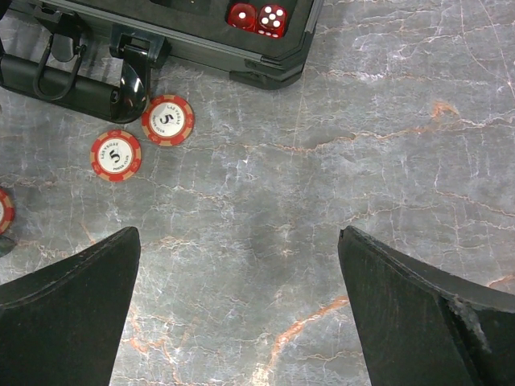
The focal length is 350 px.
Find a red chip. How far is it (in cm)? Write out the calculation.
Location: (169, 114)
Edges: (154, 142), (182, 99)
Apparent span = √((182 - 154)² + (142 - 99)²) = 51 px
Actual span ≈ 3.9 cm
Distance from the camera = focal length × actual span / apparent span = 350 × 3.9 / 51 = 26.8 cm
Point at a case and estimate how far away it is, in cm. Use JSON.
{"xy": [152, 30], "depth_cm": 21.8}
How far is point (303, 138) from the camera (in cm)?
26.1
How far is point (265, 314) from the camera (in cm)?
25.3
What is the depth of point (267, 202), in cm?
25.9
